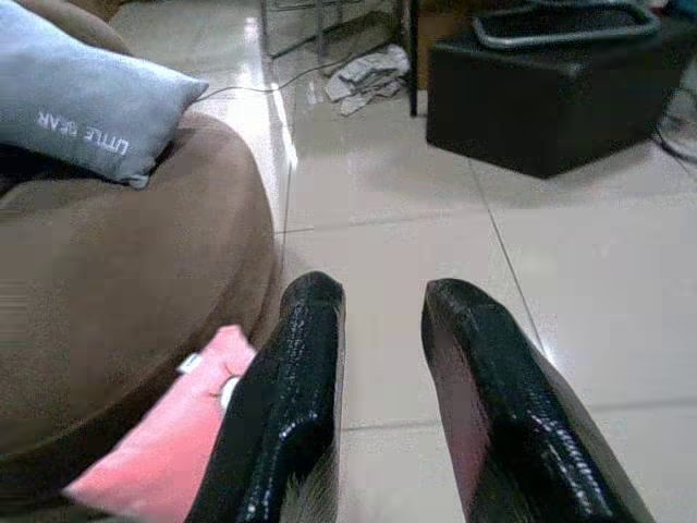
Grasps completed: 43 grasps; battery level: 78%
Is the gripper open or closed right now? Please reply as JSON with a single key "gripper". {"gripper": "open"}
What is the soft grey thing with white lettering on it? It is a grey pillow with the words "LITTLE BEAR" on it.
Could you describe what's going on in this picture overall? Two dark gripper fingers reach out over a shiny, light tiled floor. On the left is a rounded brown piece of soft furniture with a grey pillow on it and a pink pillow beside it. Farther back there is a black box-like piece of furniture, a crumpled cloth on the floor and some cables.
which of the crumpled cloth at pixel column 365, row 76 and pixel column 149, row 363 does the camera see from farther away crumpled cloth at pixel column 365, row 76
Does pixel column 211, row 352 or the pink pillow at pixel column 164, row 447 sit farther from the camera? pixel column 211, row 352
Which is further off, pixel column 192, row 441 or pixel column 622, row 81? pixel column 622, row 81
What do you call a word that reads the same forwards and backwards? A word that reads the same in both directions is called a palindrome.
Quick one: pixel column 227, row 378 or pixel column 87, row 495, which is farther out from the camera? pixel column 227, row 378
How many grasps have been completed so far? 43 grasps
